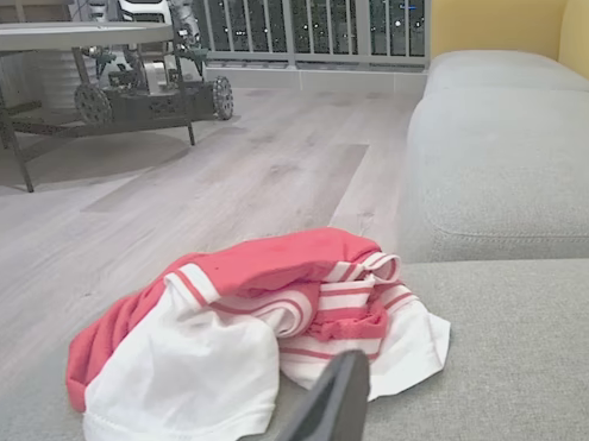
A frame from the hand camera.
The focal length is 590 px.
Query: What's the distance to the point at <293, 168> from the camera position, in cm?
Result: Approximately 218.4cm.
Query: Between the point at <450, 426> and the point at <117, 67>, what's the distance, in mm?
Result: Approximately 2883mm.
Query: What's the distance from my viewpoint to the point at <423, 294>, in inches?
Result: Approximately 17.1in.
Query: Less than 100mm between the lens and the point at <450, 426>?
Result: No.
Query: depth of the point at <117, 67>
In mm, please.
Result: Approximately 2944mm.
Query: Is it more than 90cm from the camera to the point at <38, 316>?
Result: Yes.
